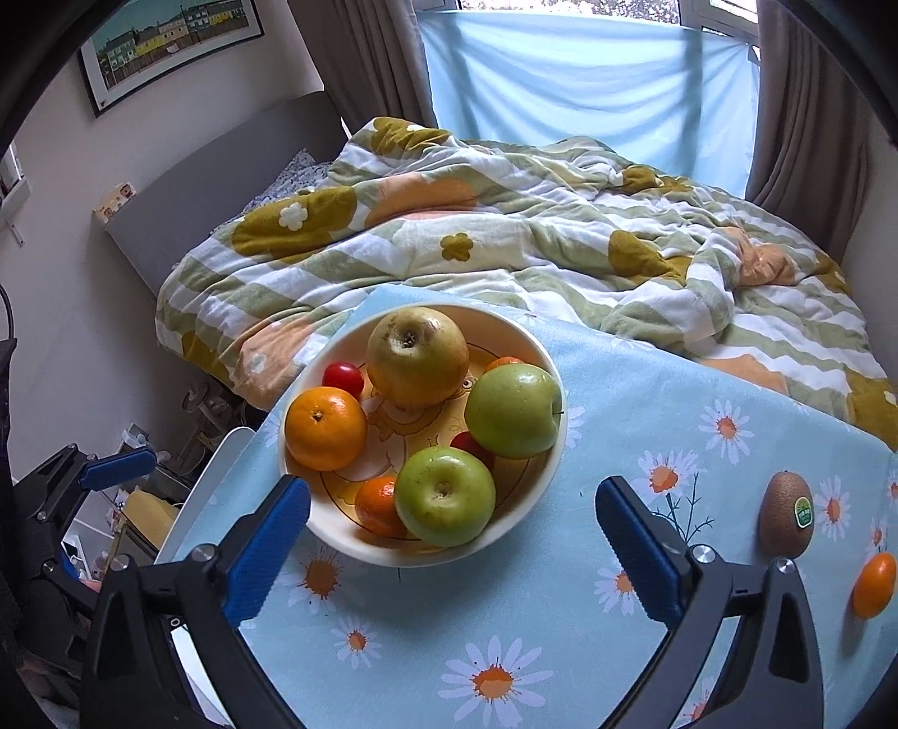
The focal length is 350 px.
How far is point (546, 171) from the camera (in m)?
0.722
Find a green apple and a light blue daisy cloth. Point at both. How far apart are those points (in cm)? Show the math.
Green apple: at (444, 492), depth ≈ 15.9 cm
Light blue daisy cloth: at (531, 631), depth ≈ 16.1 cm
Offset across the image ≈ 10.8 cm
Depth offset = 16.1 - 15.9 = 0.2 cm
Total distance = √(offset across the image² + depth offset²) = √(10.8² + 0.2²) = 10.8 cm
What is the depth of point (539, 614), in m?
0.166
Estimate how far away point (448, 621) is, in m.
0.173
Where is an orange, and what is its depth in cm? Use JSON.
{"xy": [325, 426], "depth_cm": 20.6}
